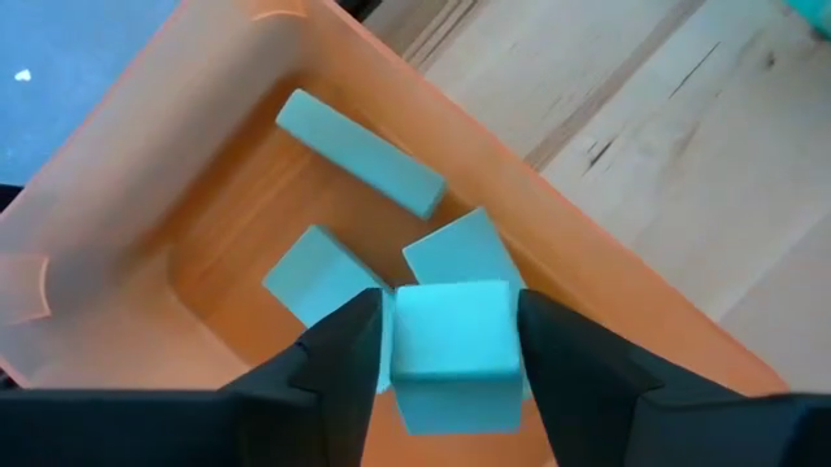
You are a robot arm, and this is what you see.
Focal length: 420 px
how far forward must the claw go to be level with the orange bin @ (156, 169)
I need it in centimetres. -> 4.3
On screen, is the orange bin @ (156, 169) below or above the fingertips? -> above
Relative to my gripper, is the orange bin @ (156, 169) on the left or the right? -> left
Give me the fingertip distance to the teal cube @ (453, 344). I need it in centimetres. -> 1.4
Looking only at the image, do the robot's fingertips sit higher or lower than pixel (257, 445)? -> higher
